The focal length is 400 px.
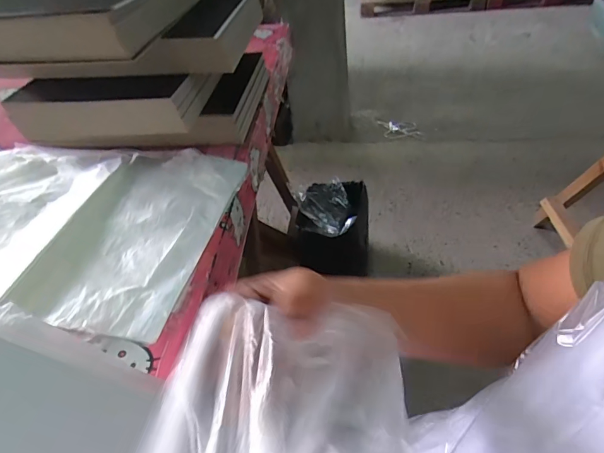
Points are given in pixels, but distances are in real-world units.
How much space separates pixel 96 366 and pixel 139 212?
0.288 metres

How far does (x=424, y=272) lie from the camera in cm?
157.4

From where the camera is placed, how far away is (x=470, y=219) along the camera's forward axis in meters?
1.636

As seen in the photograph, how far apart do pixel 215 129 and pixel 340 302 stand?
19.20 inches

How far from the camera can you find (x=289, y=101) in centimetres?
207.0

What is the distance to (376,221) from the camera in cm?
170.2

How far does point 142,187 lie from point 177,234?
0.121m

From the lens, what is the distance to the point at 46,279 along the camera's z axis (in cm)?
48.4

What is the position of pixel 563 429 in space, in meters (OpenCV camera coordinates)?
(0.144, 0.112, 0.207)

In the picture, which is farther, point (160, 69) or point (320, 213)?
point (320, 213)

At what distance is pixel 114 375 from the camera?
311 millimetres

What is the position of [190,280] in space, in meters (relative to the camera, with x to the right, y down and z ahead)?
(-0.128, 0.062, 0.473)

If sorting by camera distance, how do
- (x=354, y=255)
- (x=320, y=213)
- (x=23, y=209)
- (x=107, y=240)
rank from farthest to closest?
(x=354, y=255)
(x=320, y=213)
(x=23, y=209)
(x=107, y=240)

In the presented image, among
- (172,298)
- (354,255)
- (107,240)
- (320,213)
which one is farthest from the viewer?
(354,255)

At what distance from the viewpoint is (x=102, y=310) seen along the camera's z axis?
45.1cm

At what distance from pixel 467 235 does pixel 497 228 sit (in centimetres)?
14.1

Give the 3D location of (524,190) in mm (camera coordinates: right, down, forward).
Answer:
(1011, -162, 1734)

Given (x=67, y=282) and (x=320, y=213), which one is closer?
(x=67, y=282)

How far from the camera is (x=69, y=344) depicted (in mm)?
311

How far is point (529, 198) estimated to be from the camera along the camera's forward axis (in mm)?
1697

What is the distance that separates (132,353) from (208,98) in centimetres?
39.8

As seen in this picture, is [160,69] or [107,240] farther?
[160,69]

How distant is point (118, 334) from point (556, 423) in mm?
397
